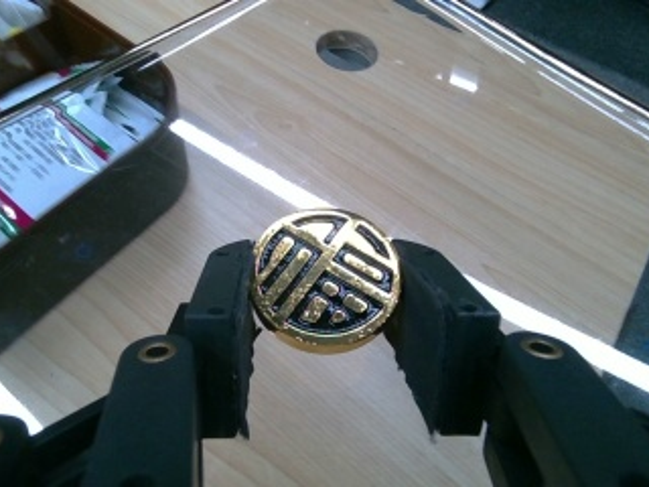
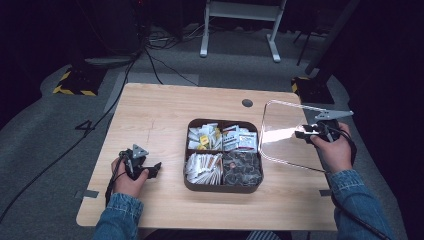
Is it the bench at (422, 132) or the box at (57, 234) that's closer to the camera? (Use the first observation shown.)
The box, by the look of it.

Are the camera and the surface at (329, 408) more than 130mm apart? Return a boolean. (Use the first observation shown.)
True

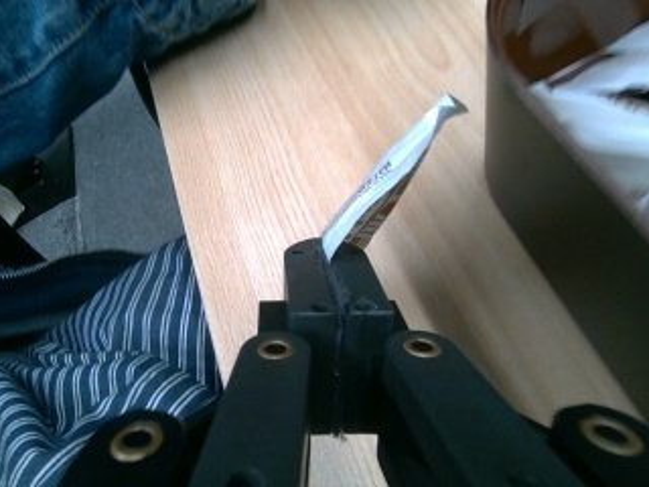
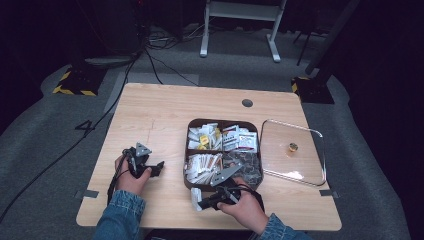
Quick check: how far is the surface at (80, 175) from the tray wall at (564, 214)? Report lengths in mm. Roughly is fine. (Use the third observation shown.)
1343mm

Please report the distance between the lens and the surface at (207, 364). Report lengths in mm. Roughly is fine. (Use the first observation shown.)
Around 72mm.

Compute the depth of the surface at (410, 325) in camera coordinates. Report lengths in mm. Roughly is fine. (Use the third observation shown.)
That's 143mm.

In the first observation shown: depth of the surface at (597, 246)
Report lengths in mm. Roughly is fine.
I'd estimate 293mm.

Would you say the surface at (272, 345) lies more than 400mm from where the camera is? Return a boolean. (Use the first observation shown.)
False

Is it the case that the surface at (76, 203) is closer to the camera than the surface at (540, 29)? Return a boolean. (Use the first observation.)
True

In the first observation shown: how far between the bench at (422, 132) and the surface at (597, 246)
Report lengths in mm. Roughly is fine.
approx 132mm

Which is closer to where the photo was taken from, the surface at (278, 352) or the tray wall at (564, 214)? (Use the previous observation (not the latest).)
I'd say the surface at (278, 352).

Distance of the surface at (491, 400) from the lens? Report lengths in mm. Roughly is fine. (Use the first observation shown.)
Depth: 76mm.

